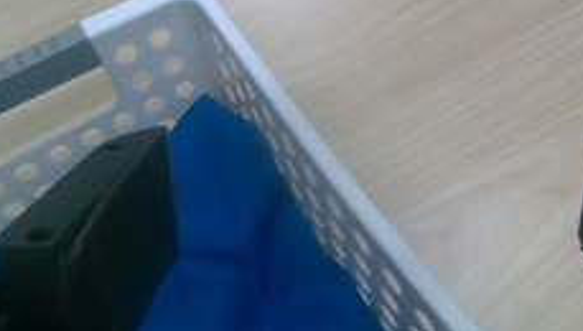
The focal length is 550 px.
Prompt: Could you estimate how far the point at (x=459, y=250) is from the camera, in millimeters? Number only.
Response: 219

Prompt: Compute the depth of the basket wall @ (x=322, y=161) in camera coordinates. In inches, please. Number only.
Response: 6.3

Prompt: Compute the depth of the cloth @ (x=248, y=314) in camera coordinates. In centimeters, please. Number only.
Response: 19.5

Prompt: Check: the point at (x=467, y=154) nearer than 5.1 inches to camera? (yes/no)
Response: No.

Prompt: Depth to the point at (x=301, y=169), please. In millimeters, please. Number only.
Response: 180

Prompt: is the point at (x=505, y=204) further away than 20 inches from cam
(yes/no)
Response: No.

